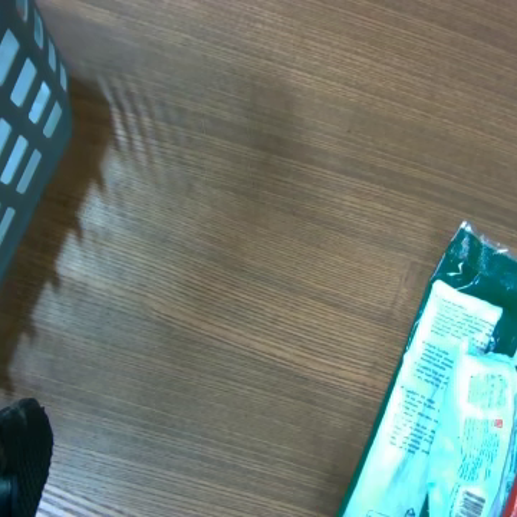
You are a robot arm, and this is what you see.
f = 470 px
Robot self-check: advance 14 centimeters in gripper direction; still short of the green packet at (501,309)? yes
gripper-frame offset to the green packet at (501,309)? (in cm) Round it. right 14 centimeters; down 10 centimeters; forward 21 centimeters
